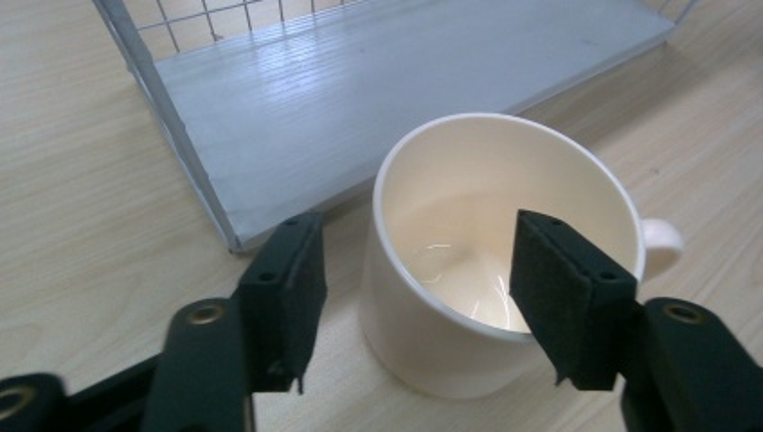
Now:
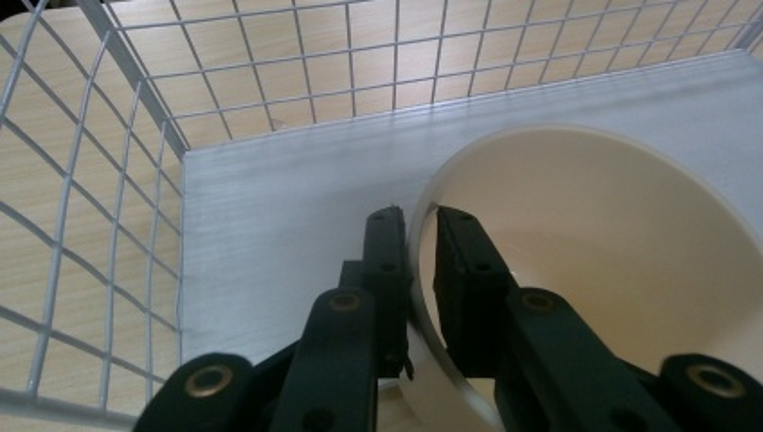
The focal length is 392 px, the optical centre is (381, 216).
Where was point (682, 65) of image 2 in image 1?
out of view
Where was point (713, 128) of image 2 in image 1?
out of view
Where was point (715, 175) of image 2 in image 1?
[548, 22]
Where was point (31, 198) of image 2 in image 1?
out of view
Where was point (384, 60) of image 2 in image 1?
out of view
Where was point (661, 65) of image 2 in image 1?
out of view
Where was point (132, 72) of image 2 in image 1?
out of view
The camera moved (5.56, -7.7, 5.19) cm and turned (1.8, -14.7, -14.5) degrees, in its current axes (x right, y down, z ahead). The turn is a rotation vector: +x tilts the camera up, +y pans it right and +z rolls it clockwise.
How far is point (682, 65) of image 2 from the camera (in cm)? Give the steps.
Match in image 1: out of view, so can't triangulate
Depth by eye ≈ 27.7 cm
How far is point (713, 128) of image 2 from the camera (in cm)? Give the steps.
Match in image 1: out of view, so can't triangulate
Depth by eye ≈ 24.1 cm
